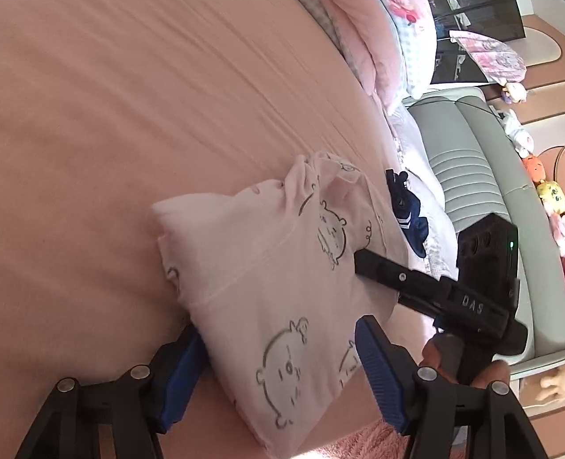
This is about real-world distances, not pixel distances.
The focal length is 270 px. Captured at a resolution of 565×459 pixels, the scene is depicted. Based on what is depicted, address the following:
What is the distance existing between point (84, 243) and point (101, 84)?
0.269 feet

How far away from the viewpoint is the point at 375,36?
0.527 metres

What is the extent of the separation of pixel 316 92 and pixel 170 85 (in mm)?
247

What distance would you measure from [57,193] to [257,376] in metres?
0.112

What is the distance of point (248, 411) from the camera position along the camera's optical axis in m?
0.101

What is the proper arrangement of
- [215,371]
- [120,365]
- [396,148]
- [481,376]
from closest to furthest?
[120,365], [215,371], [481,376], [396,148]

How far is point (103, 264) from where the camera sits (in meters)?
0.089

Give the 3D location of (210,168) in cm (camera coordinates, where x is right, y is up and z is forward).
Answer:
(-4.0, 3.5, 14.8)

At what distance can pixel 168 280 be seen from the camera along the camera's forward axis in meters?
0.109

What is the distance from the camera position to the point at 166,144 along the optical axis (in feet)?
0.418

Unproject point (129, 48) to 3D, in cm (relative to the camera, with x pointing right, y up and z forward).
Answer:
(-9.1, 11.0, 11.9)

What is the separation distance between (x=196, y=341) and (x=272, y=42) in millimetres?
329

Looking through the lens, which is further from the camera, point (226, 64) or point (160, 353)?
point (226, 64)

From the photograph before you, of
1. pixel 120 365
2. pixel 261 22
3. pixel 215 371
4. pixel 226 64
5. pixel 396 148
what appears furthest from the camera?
pixel 396 148

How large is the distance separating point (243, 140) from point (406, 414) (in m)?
0.176

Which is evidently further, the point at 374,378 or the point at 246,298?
the point at 246,298

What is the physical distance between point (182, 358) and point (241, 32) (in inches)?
11.38

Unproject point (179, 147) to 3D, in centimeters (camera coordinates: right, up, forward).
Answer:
(-5.4, 4.4, 13.4)

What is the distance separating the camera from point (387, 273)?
0.586 feet

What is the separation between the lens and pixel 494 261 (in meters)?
0.157

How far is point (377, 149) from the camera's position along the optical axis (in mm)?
517

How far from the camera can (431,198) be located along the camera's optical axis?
29.90 inches

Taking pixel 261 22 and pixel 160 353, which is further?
pixel 261 22
